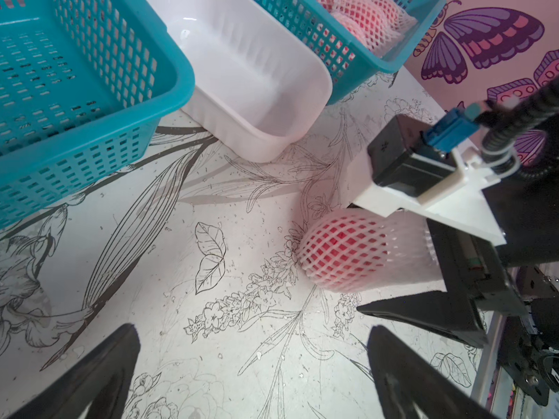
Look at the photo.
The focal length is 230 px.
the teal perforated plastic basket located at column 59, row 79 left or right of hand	Left.
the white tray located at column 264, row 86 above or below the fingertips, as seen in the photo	Above.
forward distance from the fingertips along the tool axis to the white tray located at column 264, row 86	32cm.
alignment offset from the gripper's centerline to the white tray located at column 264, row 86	Right 1cm, then up 8cm.
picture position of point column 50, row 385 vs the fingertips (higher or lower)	Lower.
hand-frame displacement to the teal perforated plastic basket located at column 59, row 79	Left 20cm, then up 9cm, then forward 21cm.
